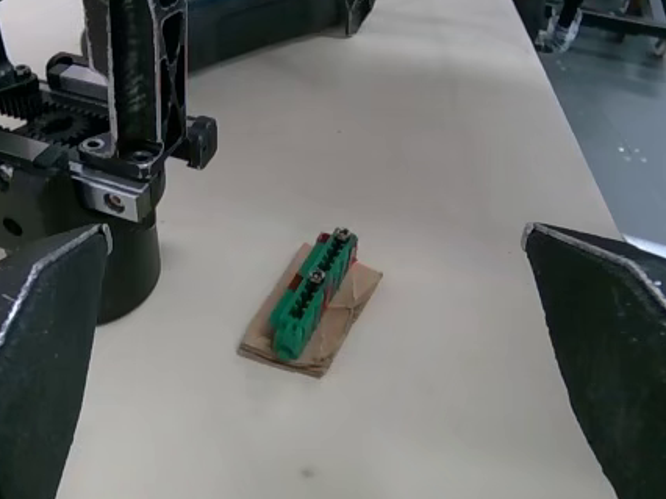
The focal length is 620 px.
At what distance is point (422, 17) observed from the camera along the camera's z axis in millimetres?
371

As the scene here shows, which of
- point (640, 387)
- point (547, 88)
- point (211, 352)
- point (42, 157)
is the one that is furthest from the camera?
point (547, 88)

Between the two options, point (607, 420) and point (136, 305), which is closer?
point (607, 420)

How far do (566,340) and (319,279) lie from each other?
0.352 feet

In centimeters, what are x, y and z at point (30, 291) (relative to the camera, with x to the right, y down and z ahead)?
(-3.6, 0.5, 7.0)

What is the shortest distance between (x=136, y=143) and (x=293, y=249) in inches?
3.36

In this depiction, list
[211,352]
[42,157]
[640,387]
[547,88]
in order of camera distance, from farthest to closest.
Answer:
[547,88], [211,352], [42,157], [640,387]

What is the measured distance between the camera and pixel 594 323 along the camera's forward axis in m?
0.086

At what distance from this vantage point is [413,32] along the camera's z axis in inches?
14.00

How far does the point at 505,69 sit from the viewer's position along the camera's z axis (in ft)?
1.096

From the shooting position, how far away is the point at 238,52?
0.307 metres

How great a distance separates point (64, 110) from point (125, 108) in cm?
4.0

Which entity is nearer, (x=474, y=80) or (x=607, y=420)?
(x=607, y=420)

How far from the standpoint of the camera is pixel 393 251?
228 millimetres

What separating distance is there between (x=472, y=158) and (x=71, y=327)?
0.220 metres

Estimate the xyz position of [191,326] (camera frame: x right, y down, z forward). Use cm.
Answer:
(-4.5, 2.4, 19.4)

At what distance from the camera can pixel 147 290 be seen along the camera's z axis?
0.646ft

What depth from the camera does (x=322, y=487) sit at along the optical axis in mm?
161

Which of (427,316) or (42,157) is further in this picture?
(427,316)

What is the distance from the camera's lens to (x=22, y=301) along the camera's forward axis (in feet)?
0.225

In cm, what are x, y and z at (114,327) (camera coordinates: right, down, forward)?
(-6.8, 2.4, 18.9)
